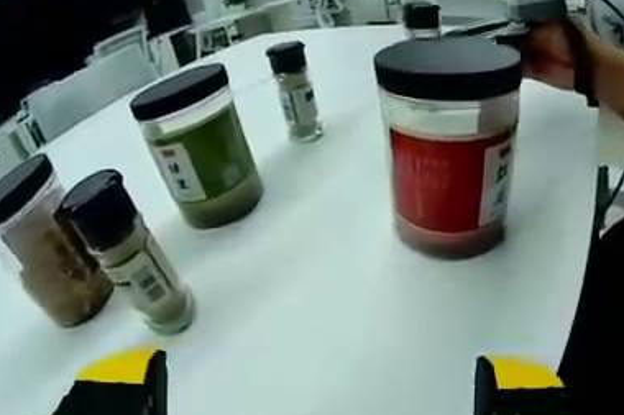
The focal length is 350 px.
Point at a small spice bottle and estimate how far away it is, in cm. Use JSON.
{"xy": [99, 209], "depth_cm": 15.1}
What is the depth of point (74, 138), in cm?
72.0
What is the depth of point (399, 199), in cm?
20.8
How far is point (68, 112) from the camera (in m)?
0.88
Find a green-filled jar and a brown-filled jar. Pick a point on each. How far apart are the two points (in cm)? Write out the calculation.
Green-filled jar: at (188, 114), depth: about 23.3 cm
Brown-filled jar: at (51, 240), depth: about 19.8 cm
Offset in the image plane: about 13.4 cm
Depth offset = 23.3 - 19.8 = 3.5 cm
Distance = sqrt(offset in the image plane^2 + depth offset^2) = sqrt(13.4^2 + 3.5^2) = 13.8 cm
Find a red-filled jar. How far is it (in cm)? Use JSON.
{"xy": [450, 86], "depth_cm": 14.4}
